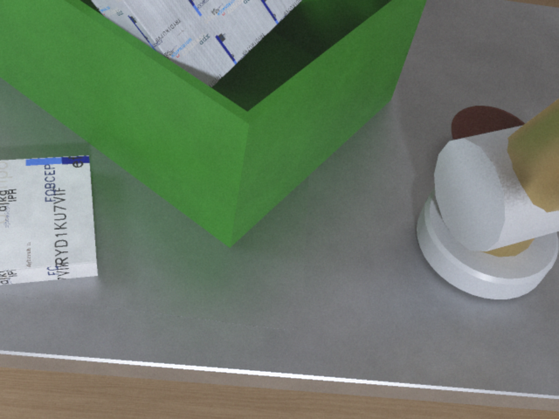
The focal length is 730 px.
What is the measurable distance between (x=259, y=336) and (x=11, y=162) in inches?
11.56

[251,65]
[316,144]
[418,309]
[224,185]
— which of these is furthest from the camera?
[251,65]

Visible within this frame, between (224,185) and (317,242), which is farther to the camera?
(317,242)

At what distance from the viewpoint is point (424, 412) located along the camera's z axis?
1472 mm

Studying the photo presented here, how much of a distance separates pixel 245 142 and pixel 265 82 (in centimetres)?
28.2

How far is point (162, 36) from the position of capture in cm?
61.2

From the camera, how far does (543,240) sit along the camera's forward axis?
724mm

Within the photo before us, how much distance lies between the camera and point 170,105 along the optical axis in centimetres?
62.8

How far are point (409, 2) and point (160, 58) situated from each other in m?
0.27

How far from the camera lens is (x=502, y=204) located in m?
0.61

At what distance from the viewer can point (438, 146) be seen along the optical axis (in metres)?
0.84

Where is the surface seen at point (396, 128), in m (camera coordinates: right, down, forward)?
(0.135, -0.094, 0.845)

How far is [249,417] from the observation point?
4.634 ft

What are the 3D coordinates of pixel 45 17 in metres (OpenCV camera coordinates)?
(-0.215, -0.178, 0.672)

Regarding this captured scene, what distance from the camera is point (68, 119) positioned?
0.76m

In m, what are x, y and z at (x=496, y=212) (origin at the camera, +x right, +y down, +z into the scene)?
(0.186, 0.003, 0.625)

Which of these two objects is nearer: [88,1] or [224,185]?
[224,185]

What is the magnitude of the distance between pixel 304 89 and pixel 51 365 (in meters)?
0.32

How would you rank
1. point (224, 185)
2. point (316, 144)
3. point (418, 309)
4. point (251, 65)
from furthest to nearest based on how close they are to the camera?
point (251, 65) → point (316, 144) → point (418, 309) → point (224, 185)

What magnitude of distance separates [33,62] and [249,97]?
237 mm

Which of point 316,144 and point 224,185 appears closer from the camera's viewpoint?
point 224,185

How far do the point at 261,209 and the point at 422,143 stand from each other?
0.23m

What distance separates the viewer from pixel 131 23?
2.008 feet
